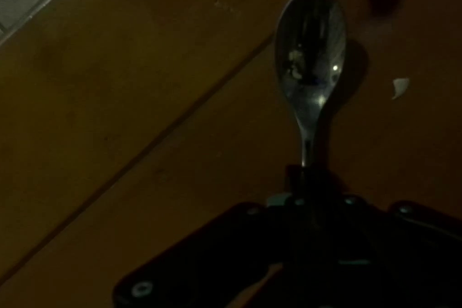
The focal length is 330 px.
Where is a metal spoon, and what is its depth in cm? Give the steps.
Position in the image: (311, 35)
Edge pixels: (277, 73), (338, 80)
Span in pixels = sqrt((338 - 277)^2 + (80 - 73)^2) = 61 px
Actual span ≈ 2.9 cm
Depth = focal length * actual span / span in pixels = 330 * 2.9 / 61 = 15.7 cm
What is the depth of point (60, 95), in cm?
16.2
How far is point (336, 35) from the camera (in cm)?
15.4
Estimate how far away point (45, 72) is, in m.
0.161
